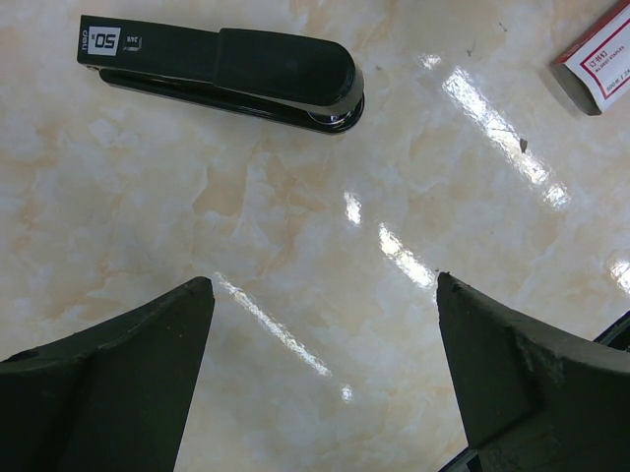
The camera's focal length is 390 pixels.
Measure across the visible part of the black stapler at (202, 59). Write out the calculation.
Actual size: about 14.6 cm
Opposite edges: (80, 32), (362, 95)
Size in the image = sqrt((362 - 80)^2 + (95 - 32)^2) = 289 px
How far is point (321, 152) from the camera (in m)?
0.23
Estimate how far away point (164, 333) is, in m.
0.11
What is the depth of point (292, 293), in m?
0.25
